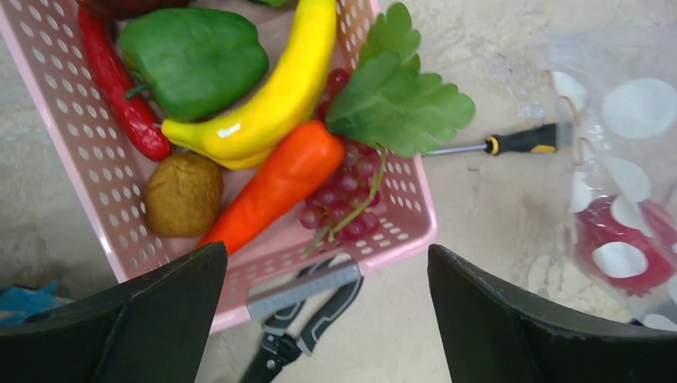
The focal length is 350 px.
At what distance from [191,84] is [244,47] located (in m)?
0.049

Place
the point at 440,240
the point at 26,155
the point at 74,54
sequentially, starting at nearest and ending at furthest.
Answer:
the point at 74,54 < the point at 26,155 < the point at 440,240

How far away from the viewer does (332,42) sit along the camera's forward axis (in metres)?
0.238

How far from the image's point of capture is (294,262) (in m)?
0.266

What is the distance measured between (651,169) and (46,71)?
1.843 feet

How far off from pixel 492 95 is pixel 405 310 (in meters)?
0.231

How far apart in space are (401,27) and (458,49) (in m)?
0.147

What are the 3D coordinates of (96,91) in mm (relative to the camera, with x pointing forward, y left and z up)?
(249, 180, 74)

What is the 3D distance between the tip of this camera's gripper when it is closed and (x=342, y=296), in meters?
0.188

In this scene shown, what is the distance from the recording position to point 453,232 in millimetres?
347

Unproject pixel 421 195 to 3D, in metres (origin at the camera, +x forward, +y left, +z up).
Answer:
(0.246, -0.056, -0.002)

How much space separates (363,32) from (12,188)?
292 mm

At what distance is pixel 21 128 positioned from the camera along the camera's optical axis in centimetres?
26.0

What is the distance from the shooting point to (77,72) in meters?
0.232

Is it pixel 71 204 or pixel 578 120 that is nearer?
pixel 71 204

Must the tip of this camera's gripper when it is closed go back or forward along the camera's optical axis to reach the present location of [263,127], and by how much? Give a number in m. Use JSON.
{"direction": "forward", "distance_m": 0.082}

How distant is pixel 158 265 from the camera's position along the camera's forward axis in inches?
9.94

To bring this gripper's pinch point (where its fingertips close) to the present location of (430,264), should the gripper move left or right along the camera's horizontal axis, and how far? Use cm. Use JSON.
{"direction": "right", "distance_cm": 4.3}

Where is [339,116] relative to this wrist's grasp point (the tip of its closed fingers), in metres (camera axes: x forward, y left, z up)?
(0.087, -0.005, 0.077)

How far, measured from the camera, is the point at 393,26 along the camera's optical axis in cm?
20.8

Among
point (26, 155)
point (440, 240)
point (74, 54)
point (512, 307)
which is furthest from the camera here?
point (440, 240)

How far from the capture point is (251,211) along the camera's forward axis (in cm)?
25.2

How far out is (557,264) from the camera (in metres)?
0.379

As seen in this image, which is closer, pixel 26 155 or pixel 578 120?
pixel 26 155

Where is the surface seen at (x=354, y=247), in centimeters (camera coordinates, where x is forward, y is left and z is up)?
(25.9, -0.9, -4.1)

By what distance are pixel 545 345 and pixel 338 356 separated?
30.7 cm

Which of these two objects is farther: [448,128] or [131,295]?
[448,128]
